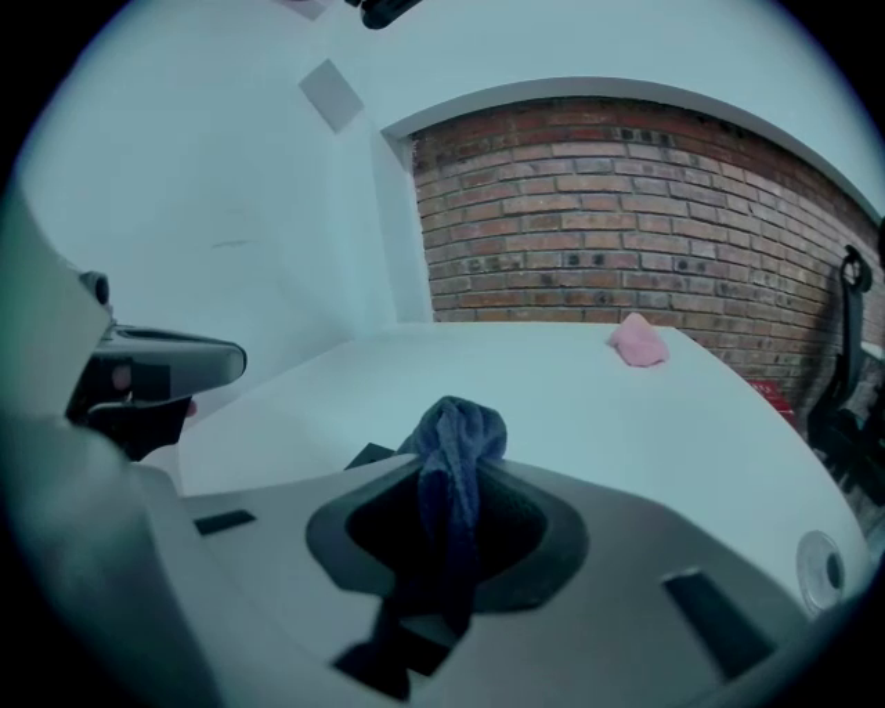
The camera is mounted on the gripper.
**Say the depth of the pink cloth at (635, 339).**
260mm

